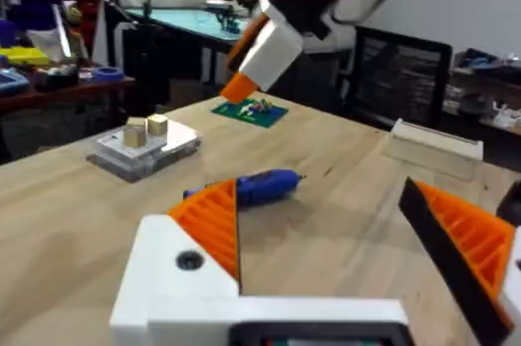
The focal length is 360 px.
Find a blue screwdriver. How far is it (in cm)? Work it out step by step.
Position in the image: (264, 187)
Endpoints: (266, 171), (273, 201)
Size in the image = sqrt((273 - 266)^2 + (201 - 171)^2) = 31 px
Physical size ≈ 5.0 cm
Depth = focal length * physical size / size in the image = 360 * 5.0 / 31 = 58.1 cm
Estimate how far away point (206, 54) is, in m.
2.499
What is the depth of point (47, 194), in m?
0.541
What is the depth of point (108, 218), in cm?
50.8
